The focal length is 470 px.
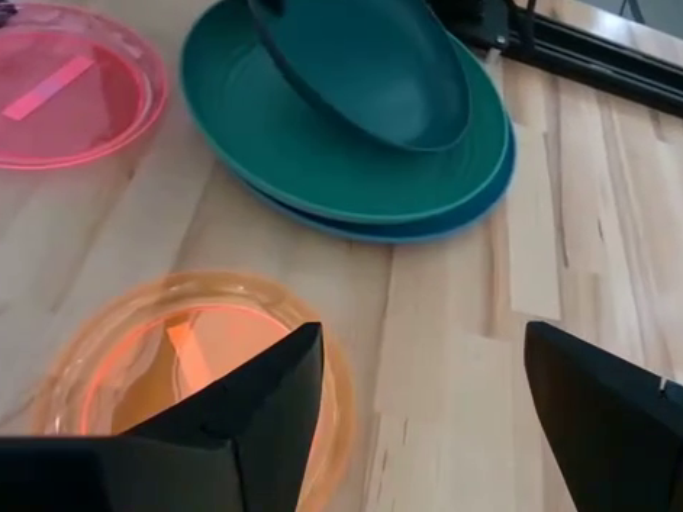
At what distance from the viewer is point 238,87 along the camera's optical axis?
36.4 cm

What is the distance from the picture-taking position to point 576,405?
79 millimetres

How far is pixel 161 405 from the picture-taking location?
0.854 feet

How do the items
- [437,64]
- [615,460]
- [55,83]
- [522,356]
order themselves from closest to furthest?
1. [615,460]
2. [522,356]
3. [55,83]
4. [437,64]

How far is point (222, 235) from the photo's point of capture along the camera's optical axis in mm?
319

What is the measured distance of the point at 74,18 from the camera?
1.279 feet

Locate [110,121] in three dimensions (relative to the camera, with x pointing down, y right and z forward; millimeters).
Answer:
(-95, -161, 347)

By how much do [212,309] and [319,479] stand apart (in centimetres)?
11.7

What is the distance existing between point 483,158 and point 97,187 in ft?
0.908

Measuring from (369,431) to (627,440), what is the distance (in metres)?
0.223

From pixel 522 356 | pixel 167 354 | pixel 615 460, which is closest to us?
pixel 615 460

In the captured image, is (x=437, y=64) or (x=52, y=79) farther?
(x=437, y=64)

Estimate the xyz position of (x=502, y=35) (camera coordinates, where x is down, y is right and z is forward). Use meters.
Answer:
(-0.228, 0.167, 0.469)

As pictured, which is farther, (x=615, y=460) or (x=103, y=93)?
(x=103, y=93)

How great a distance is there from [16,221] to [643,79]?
0.609 m

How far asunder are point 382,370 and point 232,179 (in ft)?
0.560

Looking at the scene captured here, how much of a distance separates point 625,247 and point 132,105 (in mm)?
416

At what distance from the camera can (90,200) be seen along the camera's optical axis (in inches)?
12.33

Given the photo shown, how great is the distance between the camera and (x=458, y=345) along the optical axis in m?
0.312

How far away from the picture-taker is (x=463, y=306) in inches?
12.89

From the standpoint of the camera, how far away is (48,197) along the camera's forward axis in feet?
1.013

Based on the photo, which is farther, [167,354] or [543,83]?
[543,83]

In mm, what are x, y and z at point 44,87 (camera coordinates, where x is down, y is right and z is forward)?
(-119, -208, 350)
